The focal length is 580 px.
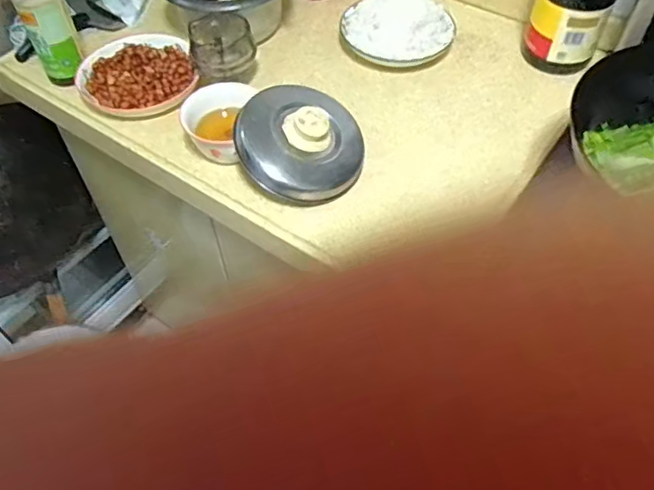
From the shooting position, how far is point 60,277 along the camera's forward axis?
1.206m

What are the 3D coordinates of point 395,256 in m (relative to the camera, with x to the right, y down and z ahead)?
(0.082, 0.014, 0.693)

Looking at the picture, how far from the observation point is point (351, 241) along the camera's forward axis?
0.688 m

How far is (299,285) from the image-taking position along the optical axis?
73.4 cm

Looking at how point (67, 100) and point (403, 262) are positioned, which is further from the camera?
point (67, 100)

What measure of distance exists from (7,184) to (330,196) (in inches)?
23.39

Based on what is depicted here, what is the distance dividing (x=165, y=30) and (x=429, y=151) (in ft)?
1.633

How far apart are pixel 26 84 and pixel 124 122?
0.648 feet

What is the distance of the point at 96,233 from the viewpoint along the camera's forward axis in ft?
3.791

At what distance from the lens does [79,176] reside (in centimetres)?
105.9

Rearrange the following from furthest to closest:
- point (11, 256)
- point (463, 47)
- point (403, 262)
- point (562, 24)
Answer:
point (11, 256) > point (463, 47) > point (562, 24) > point (403, 262)

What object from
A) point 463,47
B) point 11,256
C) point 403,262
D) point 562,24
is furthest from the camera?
point 11,256

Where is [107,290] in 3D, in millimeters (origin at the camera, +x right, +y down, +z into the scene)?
(-489, 101, 1284)

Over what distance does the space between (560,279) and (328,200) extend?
0.989ft

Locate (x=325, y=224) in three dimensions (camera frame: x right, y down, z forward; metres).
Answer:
(-0.002, -0.025, 0.696)

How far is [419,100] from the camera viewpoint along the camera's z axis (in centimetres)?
84.5

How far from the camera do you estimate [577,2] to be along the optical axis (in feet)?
2.604

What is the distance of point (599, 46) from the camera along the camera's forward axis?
87.0 cm

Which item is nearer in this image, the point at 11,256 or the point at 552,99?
the point at 552,99

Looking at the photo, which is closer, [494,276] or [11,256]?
[494,276]

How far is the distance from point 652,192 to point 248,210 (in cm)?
44.2

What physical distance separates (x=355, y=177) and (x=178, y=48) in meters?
0.361

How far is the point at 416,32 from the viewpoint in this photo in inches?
33.24
